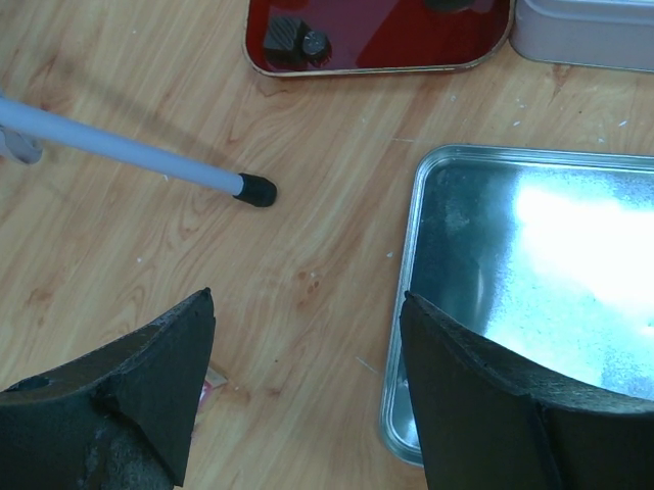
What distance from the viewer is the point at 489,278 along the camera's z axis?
0.846ft

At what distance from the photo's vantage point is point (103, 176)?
33.8cm

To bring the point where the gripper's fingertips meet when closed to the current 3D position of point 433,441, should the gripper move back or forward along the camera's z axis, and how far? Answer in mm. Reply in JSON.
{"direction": "back", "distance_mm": 39}

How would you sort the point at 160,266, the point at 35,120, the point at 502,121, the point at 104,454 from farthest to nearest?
1. the point at 160,266
2. the point at 502,121
3. the point at 35,120
4. the point at 104,454

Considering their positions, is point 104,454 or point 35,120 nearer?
point 104,454

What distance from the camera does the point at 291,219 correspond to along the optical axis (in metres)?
0.295

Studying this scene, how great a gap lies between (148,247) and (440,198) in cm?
20.9

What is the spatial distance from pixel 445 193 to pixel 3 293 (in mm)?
356

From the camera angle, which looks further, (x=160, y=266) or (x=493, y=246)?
(x=160, y=266)

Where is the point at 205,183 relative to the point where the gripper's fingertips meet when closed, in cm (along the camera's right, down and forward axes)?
(-6.5, -5.6, 11.1)

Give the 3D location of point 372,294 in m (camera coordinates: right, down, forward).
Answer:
(0.028, 0.031, 0.276)

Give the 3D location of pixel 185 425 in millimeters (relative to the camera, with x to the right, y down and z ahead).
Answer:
(-37, 47, 113)

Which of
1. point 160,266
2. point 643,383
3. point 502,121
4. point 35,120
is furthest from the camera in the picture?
point 160,266

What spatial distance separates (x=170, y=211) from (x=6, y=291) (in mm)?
166

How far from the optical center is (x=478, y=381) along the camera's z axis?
3.24 inches

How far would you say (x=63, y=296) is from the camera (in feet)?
1.104

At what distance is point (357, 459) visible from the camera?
0.268m

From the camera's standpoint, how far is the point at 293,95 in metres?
0.304

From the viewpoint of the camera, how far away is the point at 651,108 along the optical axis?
0.248 meters

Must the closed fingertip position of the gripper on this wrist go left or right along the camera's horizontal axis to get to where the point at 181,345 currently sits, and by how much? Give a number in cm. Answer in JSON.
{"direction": "left", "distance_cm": 2.9}

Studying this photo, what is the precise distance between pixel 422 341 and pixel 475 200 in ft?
0.541

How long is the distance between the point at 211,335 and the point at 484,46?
23.8 cm

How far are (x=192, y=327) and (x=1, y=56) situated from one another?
41.2 centimetres

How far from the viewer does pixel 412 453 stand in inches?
10.09

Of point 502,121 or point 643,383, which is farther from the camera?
point 502,121

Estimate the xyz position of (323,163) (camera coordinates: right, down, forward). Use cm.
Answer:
(-0.3, -5.4, 29.3)

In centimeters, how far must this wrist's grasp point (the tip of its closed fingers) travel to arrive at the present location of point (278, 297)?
14.6
